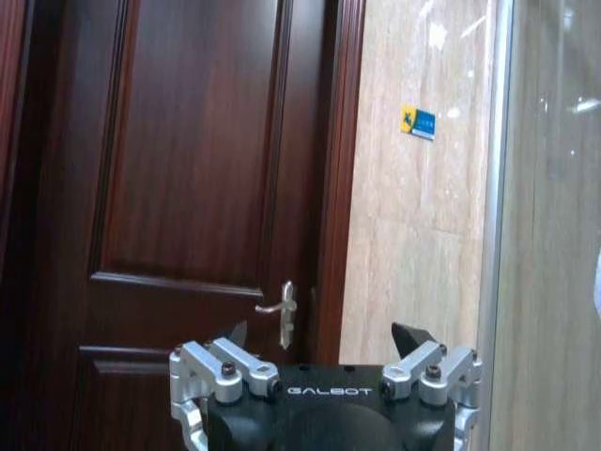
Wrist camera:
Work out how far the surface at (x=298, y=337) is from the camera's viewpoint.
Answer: 0.891 metres
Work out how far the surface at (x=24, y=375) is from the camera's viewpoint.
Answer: 0.700 metres
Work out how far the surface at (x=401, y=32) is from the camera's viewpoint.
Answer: 0.933 metres
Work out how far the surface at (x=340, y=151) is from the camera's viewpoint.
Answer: 0.837 metres
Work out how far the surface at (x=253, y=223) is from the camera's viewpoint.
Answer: 0.874 metres
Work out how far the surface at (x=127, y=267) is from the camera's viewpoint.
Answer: 0.775 metres
